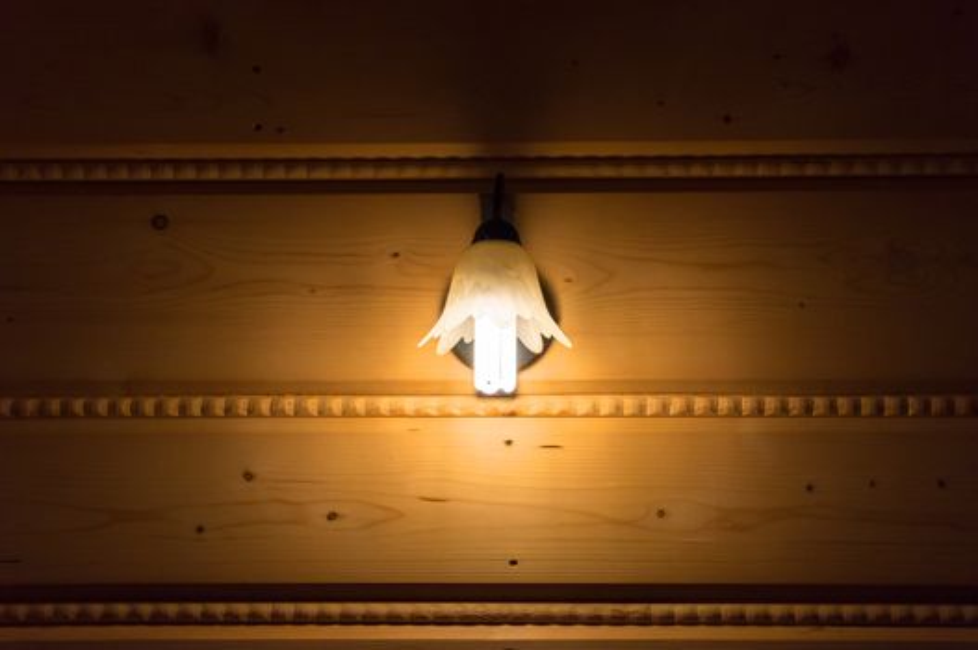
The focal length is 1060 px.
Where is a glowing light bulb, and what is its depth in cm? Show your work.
Pixel: (494, 355)
Opposite edges: (494, 320), (494, 394)
Span in the image = 394 - 320 = 74 px
True span ≈ 7.6 cm
Distance = focal length · true span / span in the image = 1060 · 7.6 / 74 = 108.9 cm
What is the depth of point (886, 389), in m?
1.149
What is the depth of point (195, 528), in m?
1.150
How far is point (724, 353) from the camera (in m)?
1.160
